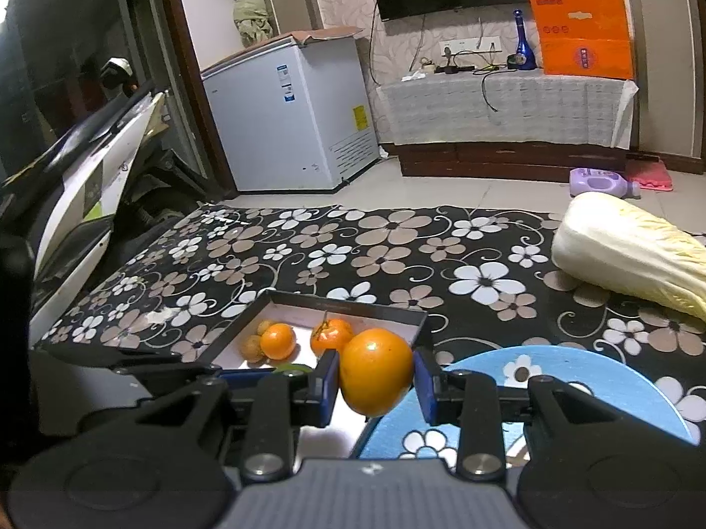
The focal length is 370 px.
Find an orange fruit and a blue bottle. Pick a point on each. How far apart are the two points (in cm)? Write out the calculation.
Orange fruit: pixel (377, 359), depth ≈ 13.1 cm
Blue bottle: pixel (524, 57), depth ≈ 150.3 cm
Difference across the image ≈ 128.8 cm
Depth difference = 150.3 - 13.1 = 137.2 cm
Total distance = √(difference across the image² + depth difference²) = √(128.8² + 137.2²) = 188.2 cm
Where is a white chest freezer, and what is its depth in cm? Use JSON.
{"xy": [288, 102], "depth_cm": 175.4}
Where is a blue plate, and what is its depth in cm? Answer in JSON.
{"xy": [399, 434], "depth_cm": 21.7}
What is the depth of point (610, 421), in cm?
6.5
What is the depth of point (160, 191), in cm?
132.4
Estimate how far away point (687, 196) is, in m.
1.244
